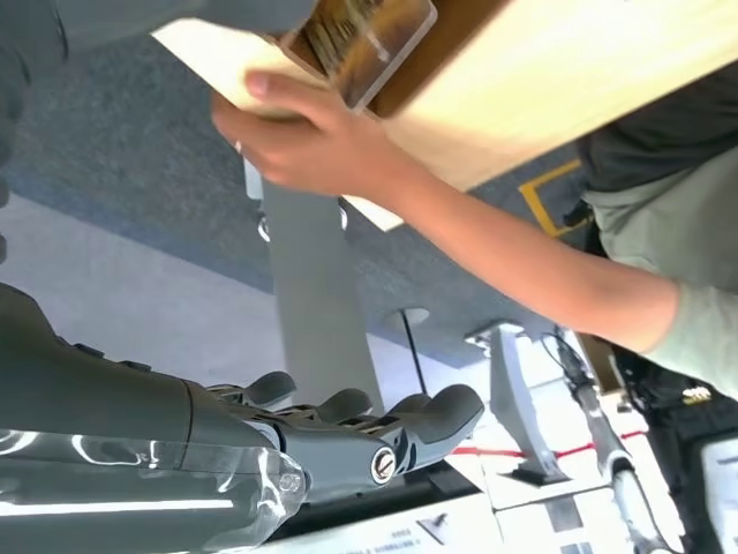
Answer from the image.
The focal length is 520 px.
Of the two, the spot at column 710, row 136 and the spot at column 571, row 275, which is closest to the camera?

spot at column 571, row 275

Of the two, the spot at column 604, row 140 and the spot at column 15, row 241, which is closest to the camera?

spot at column 604, row 140

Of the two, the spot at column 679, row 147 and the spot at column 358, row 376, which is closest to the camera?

spot at column 679, row 147

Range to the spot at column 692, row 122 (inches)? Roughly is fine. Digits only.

31

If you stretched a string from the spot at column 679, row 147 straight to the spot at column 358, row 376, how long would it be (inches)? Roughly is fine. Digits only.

29

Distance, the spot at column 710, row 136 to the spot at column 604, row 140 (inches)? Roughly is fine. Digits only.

6

